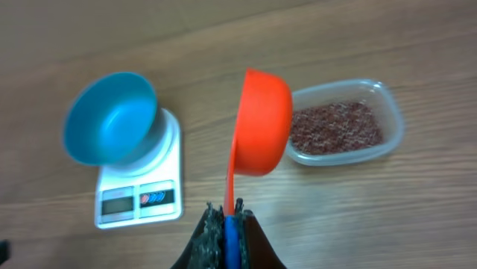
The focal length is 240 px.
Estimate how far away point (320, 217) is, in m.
0.357
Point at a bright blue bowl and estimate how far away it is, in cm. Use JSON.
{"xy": [109, 119], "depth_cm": 45.9}
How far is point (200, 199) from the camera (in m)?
0.405
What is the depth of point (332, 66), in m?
0.460
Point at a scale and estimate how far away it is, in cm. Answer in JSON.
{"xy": [138, 187], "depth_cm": 41.4}
